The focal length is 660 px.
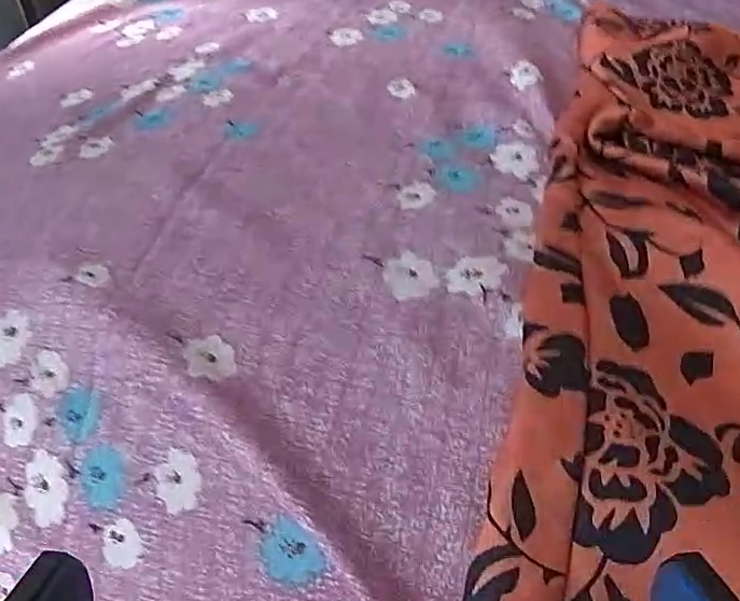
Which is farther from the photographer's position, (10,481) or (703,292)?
(703,292)

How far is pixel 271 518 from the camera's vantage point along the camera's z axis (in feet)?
0.66

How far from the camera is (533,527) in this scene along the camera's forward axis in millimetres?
180

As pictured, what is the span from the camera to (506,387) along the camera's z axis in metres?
0.23

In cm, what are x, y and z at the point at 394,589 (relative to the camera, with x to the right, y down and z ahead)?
(0.8, 8.7, 18.7)

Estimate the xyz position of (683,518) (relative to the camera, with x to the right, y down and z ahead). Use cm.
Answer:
(9.6, 6.4, 17.7)

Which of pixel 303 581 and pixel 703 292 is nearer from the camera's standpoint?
pixel 303 581

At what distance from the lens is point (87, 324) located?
24.9 cm

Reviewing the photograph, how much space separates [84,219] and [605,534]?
26.4cm

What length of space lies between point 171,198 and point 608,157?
0.21 meters

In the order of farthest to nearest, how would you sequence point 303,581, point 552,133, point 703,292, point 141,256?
1. point 552,133
2. point 141,256
3. point 703,292
4. point 303,581

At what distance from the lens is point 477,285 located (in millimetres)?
257

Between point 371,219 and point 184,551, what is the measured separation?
0.16 m

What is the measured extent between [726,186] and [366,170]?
6.83 inches

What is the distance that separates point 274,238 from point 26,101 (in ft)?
0.82

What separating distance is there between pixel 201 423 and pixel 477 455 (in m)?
0.09

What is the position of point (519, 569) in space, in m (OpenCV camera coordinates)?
(0.043, 0.076, 0.173)

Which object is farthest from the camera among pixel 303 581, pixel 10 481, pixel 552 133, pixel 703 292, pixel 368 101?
pixel 368 101

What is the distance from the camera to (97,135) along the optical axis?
0.35 meters

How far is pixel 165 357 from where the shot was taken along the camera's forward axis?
0.23 meters

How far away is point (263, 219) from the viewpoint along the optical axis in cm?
29.3

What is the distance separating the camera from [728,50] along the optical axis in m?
0.38

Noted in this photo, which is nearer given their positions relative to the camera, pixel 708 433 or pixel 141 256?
pixel 708 433
